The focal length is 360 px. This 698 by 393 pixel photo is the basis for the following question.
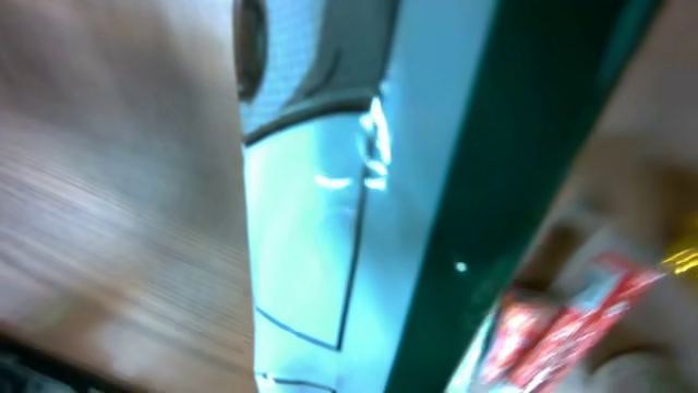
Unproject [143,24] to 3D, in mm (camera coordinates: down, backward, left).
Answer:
(-126, -258, 149)

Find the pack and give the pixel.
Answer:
(326, 197)

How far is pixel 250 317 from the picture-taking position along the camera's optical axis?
1.069ft

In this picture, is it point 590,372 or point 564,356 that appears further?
point 590,372

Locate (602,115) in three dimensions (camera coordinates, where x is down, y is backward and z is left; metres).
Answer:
(-0.052, -0.226, -0.166)

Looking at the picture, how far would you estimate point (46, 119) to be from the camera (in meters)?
0.296

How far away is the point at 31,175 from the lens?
31.7 cm

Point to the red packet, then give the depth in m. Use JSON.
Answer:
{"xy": [556, 326], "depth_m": 0.253}

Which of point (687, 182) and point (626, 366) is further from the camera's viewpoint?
point (626, 366)

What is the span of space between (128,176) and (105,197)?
35mm

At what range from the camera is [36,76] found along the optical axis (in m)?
0.284

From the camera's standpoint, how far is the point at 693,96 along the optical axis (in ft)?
0.707

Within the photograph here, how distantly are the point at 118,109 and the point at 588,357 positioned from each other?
16.83 inches

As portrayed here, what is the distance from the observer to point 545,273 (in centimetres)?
26.5

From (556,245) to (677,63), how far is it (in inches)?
5.21

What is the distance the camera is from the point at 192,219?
0.303 metres

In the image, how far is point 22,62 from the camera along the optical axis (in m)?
0.283

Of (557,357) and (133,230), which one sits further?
(133,230)

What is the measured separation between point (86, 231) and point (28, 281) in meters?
0.106
